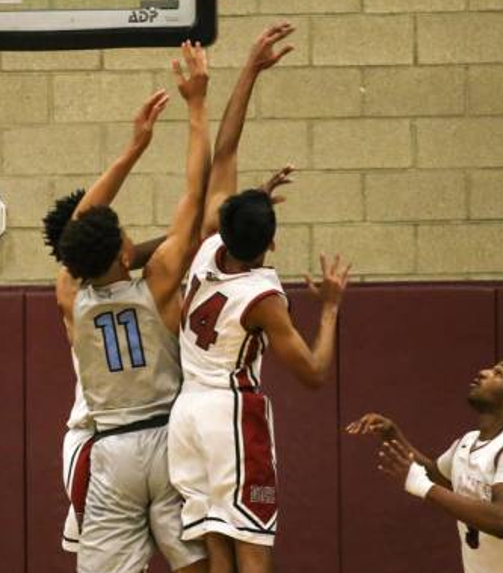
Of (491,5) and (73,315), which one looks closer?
(73,315)

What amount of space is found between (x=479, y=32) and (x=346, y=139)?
0.84 m

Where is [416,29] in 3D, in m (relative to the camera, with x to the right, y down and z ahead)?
(0.81, -1.26, 18.39)

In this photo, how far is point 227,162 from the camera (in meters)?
14.1

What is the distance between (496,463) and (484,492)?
0.62 ft

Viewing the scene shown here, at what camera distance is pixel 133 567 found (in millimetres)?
14013

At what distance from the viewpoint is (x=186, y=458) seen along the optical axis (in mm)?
13741

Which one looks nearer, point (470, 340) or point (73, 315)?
point (73, 315)

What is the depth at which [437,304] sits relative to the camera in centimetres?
1810

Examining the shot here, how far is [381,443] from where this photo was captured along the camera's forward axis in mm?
18067

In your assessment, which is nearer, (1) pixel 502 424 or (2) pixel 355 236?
(1) pixel 502 424

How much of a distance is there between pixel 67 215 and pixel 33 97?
3911 millimetres

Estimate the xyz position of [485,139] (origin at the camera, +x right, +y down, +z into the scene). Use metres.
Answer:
(1.15, -0.72, 18.39)

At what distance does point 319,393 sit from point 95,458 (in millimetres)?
4169

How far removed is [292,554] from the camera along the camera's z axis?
59.3 feet

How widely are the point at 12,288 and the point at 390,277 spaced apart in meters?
1.85

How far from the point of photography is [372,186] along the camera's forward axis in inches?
724

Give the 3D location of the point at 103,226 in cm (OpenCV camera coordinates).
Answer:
(-54, -22, 1366)

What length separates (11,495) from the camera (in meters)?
18.2

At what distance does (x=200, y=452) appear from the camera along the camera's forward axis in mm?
13695

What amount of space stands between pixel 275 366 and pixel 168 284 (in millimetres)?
4153
